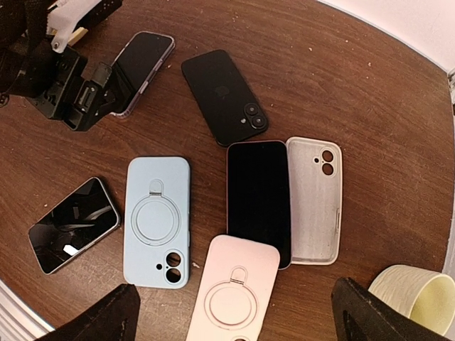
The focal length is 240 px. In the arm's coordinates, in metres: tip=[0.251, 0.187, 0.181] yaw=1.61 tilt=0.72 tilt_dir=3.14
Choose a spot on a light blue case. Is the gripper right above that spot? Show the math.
Light blue case: pixel (157, 209)
Going straight down, the gripper lands at: (230, 265)
Error right in the picture ≈ -0.080 m
Error up in the picture ≈ 0.060 m
Picture right, in the arm's axes = (cos(yaw), sin(yaw)) = (cos(1.61), sin(1.61)) = (-0.039, 0.999)
Picture up, in the arm's axes = (-sin(yaw), cos(yaw)) = (-0.999, -0.039)
Move = error right × picture right + error up × picture up = -0.080 × (-0.039, 0.999) + 0.060 × (-0.999, -0.039) = (-0.057, -0.082) m
Target = tip + move = (0.251, 0.187) + (-0.057, -0.082) = (0.194, 0.105) m
Distance to move = √((-0.057)² + (-0.082)²) = 0.100 m
Lined up (within 0.02 m)? 0.100 ≥ 0.02, so no
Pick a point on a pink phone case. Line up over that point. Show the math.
Pink phone case: pixel (240, 269)
Going straight down, the gripper lands at: (230, 265)
Error right in the picture ≈ 0.011 m
Error up in the picture ≈ -0.004 m
Picture right, in the arm's axes = (cos(yaw), sin(yaw)) = (cos(1.61), sin(1.61)) = (-0.039, 0.999)
Picture up, in the arm's axes = (-sin(yaw), cos(yaw)) = (-0.999, -0.039)
Move = error right × picture right + error up × picture up = 0.011 × (-0.039, 0.999) + (-0.004) × (-0.999, -0.039) = (0.004, 0.011) m
Target = tip + move = (0.251, 0.187) + (0.004, 0.011) = (0.255, 0.198) m
Distance to move = √(0.004² + 0.011²) = 0.012 m
Lined up to begin with (within 0.02 m)? 0.012 < 0.02, so yes
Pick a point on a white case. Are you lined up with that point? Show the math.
White case: pixel (316, 192)
Going straight down, the gripper lands at: (230, 265)
Error right in the picture ≈ 0.106 m
Error up in the picture ≈ 0.079 m
Picture right, in the arm's axes = (cos(yaw), sin(yaw)) = (cos(1.61), sin(1.61)) = (-0.039, 0.999)
Picture up, in the arm's axes = (-sin(yaw), cos(yaw)) = (-0.999, -0.039)
Move = error right × picture right + error up × picture up = 0.106 × (-0.039, 0.999) + 0.079 × (-0.999, -0.039) = (-0.083, 0.103) m
Target = tip + move = (0.251, 0.187) + (-0.083, 0.103) = (0.168, 0.290) m
Distance to move = √((-0.083)² + 0.103²) = 0.132 m
Lined up (within 0.02 m)? 0.132 ≥ 0.02, so no
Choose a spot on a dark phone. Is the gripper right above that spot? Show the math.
Dark phone: pixel (232, 113)
Going straight down, the gripper lands at: (230, 265)
Error right in the picture ≈ 0.007 m
Error up in the picture ≈ 0.181 m
Picture right, in the arm's axes = (cos(yaw), sin(yaw)) = (cos(1.61), sin(1.61)) = (-0.039, 0.999)
Picture up, in the arm's axes = (-sin(yaw), cos(yaw)) = (-0.999, -0.039)
Move = error right × picture right + error up × picture up = 0.007 × (-0.039, 0.999) + 0.181 × (-0.999, -0.039) = (-0.181, 0.000) m
Target = tip + move = (0.251, 0.187) + (-0.181, 0.000) = (0.070, 0.187) m
Distance to move = √((-0.181)² + 0.000²) = 0.181 m
Lined up (within 0.02 m)? 0.181 ≥ 0.02, so no
